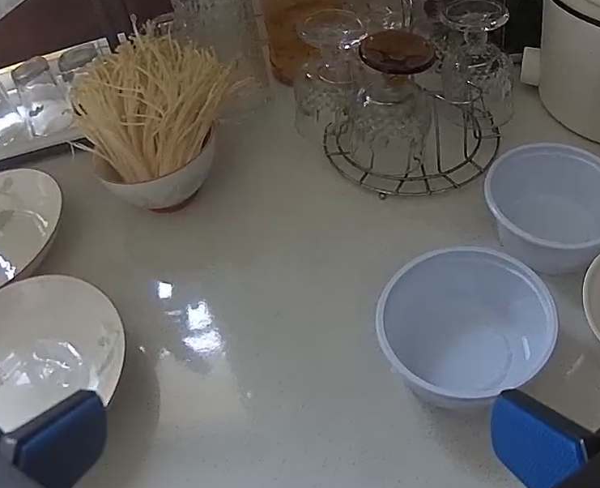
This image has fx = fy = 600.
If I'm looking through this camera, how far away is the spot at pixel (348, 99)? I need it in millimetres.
Roughly 486 mm.
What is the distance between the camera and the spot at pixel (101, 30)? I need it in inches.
Roughly 23.7 in.
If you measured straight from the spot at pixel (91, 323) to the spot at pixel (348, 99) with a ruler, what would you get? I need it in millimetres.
Roughly 274 mm.
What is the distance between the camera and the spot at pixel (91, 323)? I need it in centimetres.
Roughly 44.6 cm.
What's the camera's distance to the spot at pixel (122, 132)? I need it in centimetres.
Roughly 51.3 cm.
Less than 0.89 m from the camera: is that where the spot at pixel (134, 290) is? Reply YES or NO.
YES.
